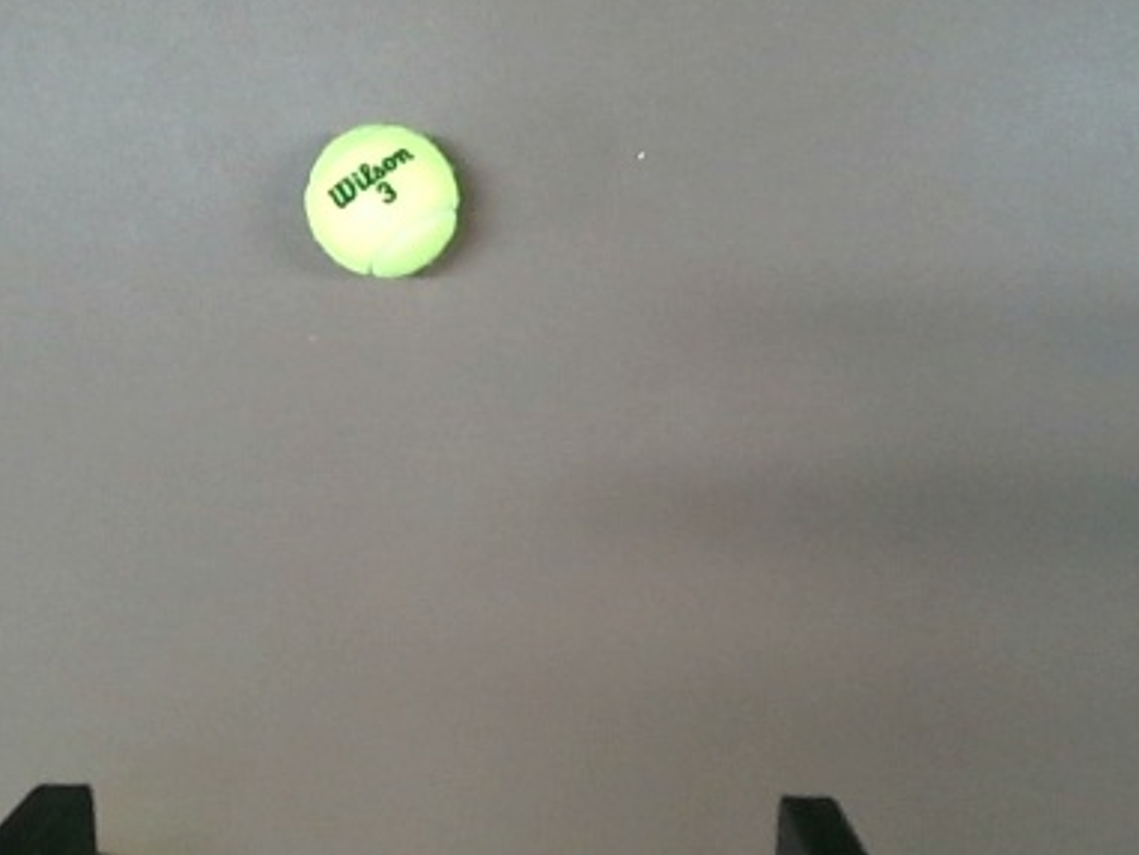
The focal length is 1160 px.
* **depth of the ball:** 50 centimeters
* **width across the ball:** 7 centimeters
